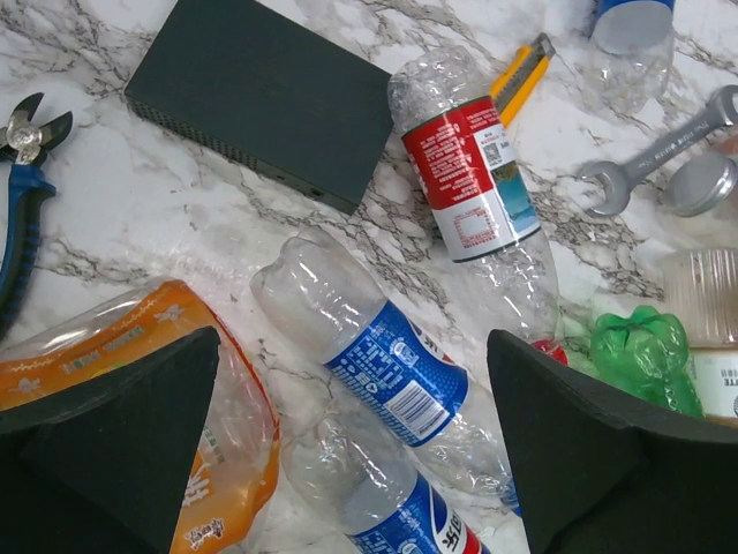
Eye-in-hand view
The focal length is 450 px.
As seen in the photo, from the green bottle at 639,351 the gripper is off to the left.
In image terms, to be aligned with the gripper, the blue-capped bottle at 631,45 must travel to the left.
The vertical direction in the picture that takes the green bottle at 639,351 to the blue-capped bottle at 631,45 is up.
